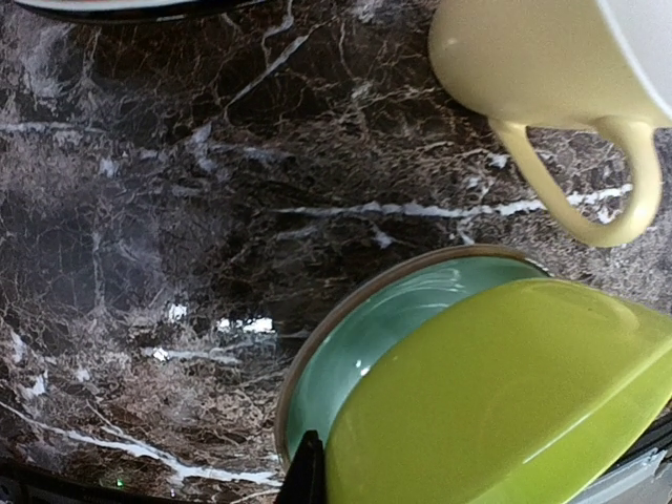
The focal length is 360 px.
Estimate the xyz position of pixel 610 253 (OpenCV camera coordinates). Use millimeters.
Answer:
(187, 0, 186)

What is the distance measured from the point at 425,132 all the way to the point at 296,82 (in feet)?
0.197

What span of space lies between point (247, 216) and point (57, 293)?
0.101 metres

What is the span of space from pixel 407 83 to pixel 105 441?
24.2 cm

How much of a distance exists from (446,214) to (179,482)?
0.209m

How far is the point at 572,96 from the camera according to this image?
0.245 ft

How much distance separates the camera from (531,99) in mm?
93

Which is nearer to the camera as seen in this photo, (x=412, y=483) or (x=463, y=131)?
(x=412, y=483)

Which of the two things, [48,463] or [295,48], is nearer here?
[295,48]

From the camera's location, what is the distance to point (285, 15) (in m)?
0.128

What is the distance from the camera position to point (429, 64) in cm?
14.3

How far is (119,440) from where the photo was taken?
15.8 centimetres

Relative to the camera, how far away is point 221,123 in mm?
135

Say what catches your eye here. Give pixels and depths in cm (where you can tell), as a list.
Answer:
- lime bowl (505,411): 4.3 cm
- pale mint bowl (368,336)

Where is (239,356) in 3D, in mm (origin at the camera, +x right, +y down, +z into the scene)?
(-40, 47, 158)

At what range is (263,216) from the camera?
0.146 metres

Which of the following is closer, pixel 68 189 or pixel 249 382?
pixel 68 189

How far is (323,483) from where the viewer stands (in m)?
0.067
